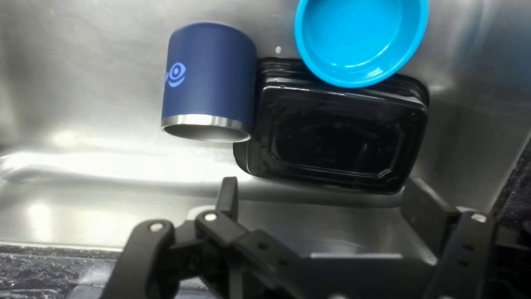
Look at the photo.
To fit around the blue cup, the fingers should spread 82 millimetres.
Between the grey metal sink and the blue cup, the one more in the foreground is the blue cup.
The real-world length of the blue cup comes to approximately 121 millimetres.
